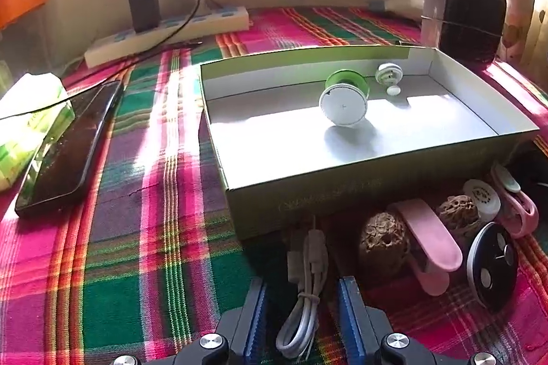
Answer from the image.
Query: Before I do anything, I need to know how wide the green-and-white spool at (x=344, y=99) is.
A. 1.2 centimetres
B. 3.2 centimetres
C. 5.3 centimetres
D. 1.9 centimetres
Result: B
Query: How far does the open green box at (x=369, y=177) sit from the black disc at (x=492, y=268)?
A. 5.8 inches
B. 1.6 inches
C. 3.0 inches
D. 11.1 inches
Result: C
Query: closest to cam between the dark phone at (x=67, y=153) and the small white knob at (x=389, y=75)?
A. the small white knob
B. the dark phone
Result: B
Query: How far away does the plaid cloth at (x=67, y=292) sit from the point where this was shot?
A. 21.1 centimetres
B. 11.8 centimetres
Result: B
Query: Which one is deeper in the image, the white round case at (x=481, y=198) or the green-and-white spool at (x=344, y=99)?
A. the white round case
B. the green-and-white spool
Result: B
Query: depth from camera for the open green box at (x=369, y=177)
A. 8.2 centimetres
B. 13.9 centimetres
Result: B
